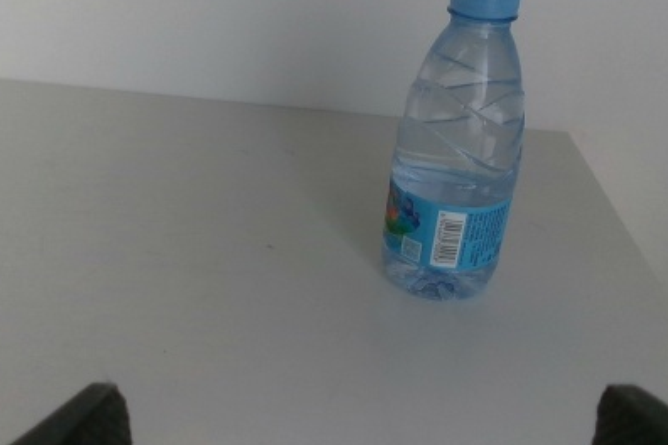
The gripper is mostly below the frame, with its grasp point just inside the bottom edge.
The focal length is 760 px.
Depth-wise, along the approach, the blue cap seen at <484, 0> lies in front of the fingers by 10.3 in.
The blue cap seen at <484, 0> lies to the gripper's right.
